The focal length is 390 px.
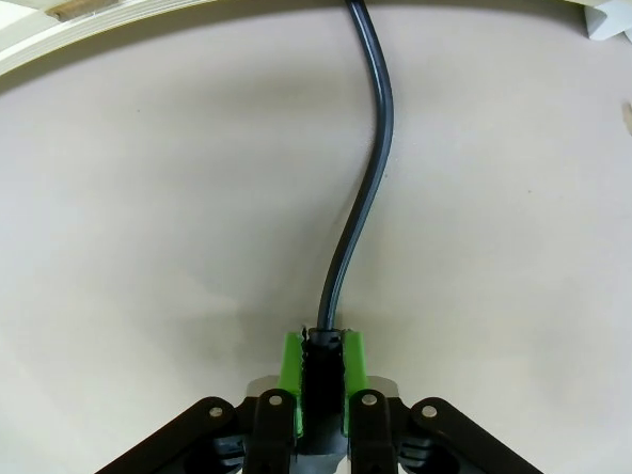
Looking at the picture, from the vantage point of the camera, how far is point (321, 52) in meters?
0.135

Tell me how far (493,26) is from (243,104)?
4.18 inches

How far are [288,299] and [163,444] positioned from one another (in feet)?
0.292

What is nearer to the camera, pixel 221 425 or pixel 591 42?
pixel 221 425

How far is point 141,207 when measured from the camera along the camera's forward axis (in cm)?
15.4

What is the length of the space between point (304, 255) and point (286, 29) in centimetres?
9.1

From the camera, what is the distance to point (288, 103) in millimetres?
141

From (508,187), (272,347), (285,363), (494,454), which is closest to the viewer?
(494,454)

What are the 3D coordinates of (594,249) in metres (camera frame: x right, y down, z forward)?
(0.134, 0.005, 0.152)

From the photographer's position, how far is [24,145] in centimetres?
14.7

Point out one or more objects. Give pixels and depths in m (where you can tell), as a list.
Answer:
- brown table (126, 219): 0.156 m
- cable (370, 166)

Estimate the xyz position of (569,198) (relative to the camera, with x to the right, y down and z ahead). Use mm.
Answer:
(113, -18, 146)

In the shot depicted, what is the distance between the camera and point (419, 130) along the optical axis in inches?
5.61

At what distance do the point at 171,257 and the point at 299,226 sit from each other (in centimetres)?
5.8

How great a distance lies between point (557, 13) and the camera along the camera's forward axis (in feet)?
0.407

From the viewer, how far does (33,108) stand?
0.142 meters

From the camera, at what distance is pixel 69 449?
0.664ft
